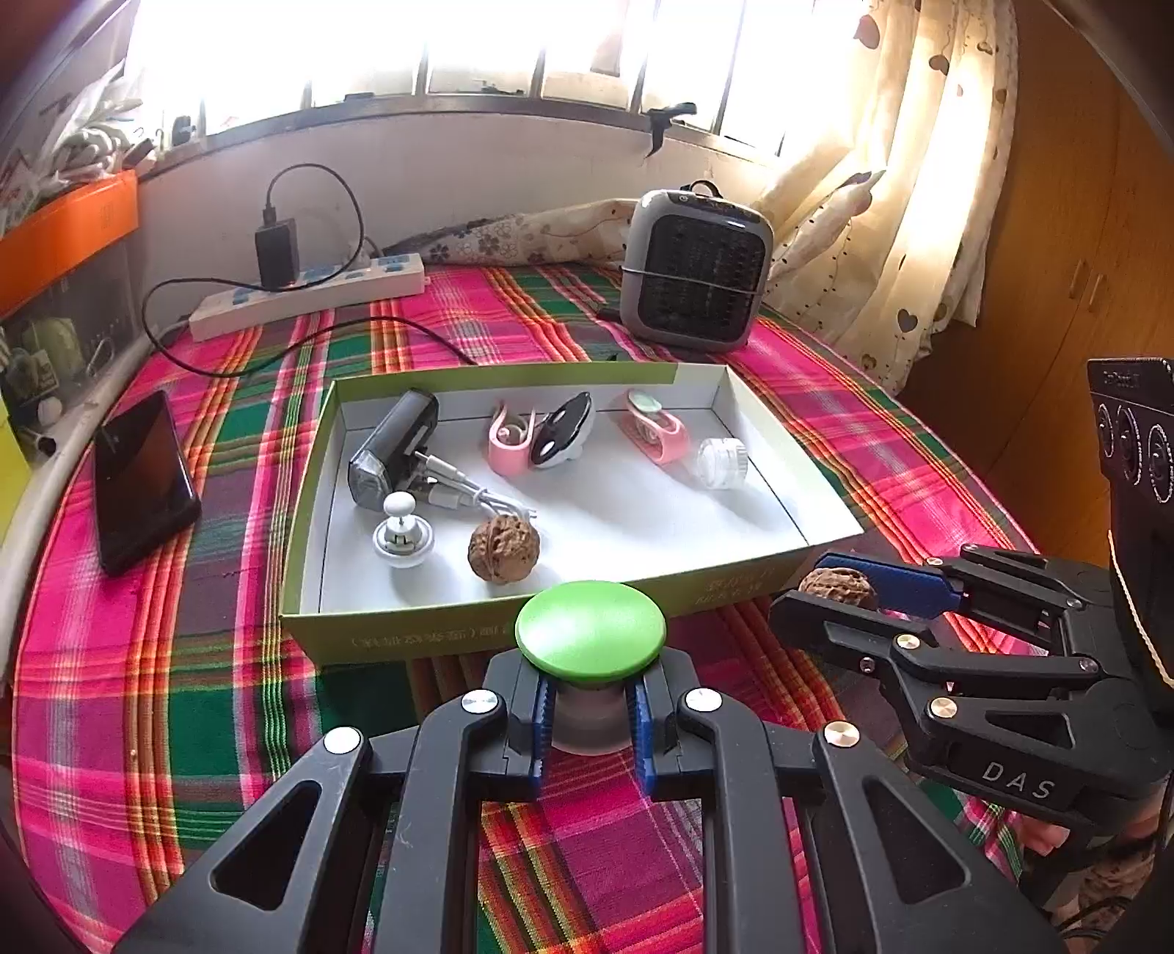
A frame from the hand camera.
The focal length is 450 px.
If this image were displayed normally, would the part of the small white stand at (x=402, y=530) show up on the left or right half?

left

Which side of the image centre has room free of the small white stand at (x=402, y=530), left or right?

right

